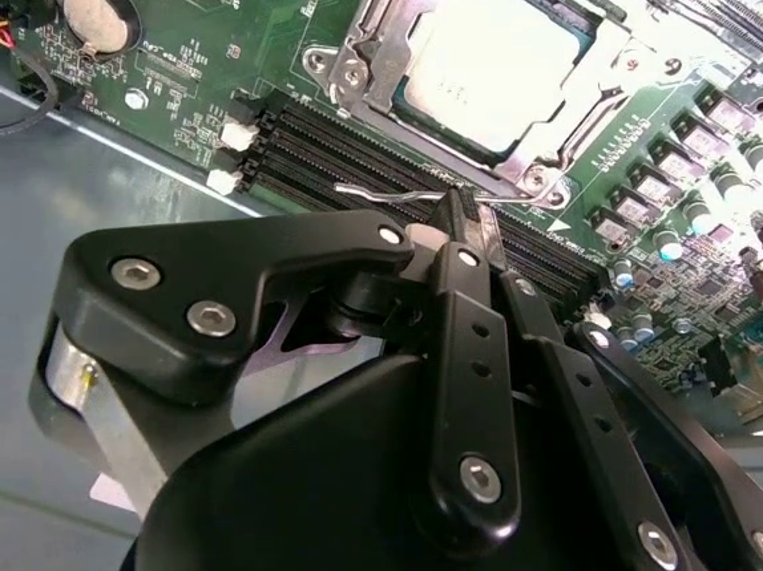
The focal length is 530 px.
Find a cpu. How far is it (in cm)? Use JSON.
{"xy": [495, 56], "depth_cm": 15.5}
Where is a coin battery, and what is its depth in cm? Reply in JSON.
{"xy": [101, 17], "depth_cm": 16.4}
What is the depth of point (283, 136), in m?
0.185
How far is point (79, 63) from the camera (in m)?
0.182
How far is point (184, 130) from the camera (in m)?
0.194
